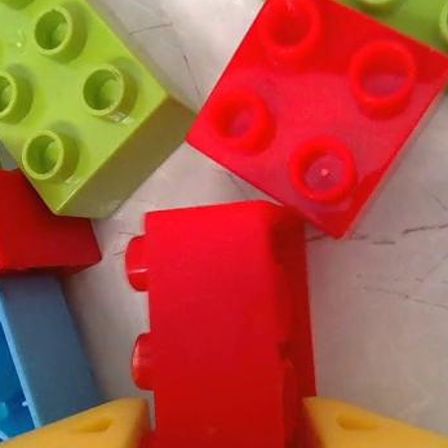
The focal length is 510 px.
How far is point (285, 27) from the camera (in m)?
0.08
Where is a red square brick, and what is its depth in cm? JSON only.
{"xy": [324, 102], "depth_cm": 8.0}
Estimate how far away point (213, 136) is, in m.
0.08
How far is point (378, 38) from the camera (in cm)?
7.7
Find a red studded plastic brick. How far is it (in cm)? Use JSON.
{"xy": [222, 349], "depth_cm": 7.2}
